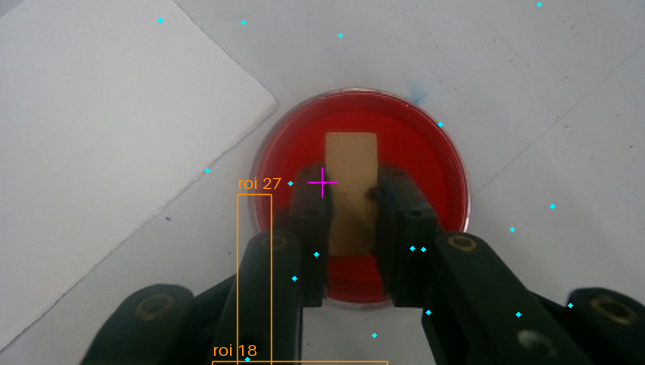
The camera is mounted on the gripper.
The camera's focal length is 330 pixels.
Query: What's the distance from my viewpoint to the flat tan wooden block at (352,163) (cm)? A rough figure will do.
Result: approximately 9 cm
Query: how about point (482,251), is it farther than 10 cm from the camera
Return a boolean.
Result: false
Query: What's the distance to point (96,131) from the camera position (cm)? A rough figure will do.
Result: approximately 13 cm
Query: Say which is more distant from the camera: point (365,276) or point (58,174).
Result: point (58,174)
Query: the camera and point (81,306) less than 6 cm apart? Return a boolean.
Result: false
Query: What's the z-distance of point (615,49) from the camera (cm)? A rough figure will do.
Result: approximately 15 cm
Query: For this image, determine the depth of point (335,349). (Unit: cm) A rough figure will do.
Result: approximately 12 cm
